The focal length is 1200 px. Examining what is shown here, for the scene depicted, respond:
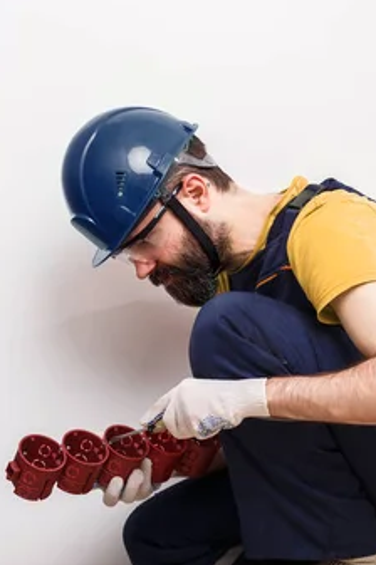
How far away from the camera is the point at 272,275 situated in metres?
2.03

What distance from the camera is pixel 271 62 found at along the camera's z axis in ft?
8.00

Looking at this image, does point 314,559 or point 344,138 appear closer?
point 314,559

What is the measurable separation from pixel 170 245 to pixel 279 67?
57 centimetres

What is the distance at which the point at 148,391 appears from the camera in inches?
94.4

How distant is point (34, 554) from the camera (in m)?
2.36

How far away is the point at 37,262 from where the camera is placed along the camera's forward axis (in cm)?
236

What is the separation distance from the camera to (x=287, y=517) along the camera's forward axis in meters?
2.02

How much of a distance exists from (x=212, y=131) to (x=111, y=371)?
1.71ft

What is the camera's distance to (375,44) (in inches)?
97.4

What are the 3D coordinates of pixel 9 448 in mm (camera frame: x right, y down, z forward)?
(-343, 318, 2347)

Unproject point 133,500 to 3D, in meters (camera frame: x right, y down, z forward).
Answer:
(-0.10, 0.38, 2.15)

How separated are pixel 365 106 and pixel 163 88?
42cm

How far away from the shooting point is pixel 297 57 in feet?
8.03

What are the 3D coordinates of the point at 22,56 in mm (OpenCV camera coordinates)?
(-328, -448, 2359)

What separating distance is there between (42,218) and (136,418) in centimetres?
44

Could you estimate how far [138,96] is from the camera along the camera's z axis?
239 centimetres

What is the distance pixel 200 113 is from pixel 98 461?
0.75 metres

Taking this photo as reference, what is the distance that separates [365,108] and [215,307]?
717 mm

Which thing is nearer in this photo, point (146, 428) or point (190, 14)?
point (146, 428)
